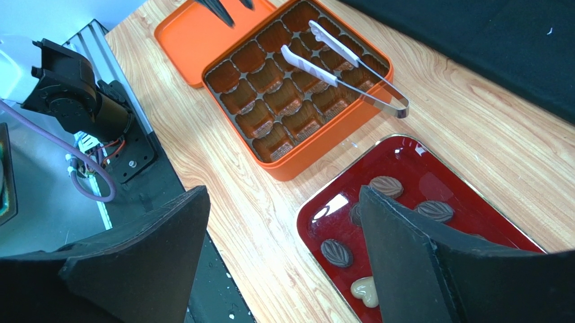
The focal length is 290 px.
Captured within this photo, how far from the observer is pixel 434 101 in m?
0.339

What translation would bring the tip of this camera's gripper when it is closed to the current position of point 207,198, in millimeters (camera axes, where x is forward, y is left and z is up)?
(-2, 38, -2)

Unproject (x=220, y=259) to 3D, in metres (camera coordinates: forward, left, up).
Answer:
(0.351, 0.077, -0.121)

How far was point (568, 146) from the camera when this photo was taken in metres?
0.284

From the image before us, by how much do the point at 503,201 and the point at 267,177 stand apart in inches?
10.04

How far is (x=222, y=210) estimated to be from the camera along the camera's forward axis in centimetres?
37.3

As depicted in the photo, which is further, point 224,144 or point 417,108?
point 224,144

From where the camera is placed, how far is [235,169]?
0.388 meters

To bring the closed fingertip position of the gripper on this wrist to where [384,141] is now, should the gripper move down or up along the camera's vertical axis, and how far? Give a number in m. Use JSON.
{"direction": "up", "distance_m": 0.038}

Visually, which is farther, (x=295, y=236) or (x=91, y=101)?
(x=91, y=101)

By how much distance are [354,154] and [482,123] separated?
0.141 meters

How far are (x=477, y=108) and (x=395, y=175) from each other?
0.391 ft

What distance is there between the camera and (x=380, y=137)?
343mm

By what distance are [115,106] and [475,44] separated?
489 mm

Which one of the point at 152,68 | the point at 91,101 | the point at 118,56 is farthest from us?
the point at 118,56

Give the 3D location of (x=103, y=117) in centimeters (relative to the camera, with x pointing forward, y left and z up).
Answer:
(41.0, 25.7, 6.1)

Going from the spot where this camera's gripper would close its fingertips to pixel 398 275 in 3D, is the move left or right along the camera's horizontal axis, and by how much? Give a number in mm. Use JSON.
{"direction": "right", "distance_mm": 39}

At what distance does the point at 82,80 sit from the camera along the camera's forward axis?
0.358 metres

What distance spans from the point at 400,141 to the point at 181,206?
0.270 metres

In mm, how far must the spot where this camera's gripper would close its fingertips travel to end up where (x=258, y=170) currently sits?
230

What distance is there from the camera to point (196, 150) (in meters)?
0.418

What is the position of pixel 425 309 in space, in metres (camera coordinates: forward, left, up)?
(0.078, -0.038, -0.040)

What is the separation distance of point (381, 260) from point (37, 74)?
1.293 ft

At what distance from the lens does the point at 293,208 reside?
347 mm

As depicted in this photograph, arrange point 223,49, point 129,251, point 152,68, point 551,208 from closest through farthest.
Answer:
point 129,251 < point 551,208 < point 223,49 < point 152,68

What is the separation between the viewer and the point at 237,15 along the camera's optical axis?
484mm

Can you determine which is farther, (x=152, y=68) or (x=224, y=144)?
(x=152, y=68)
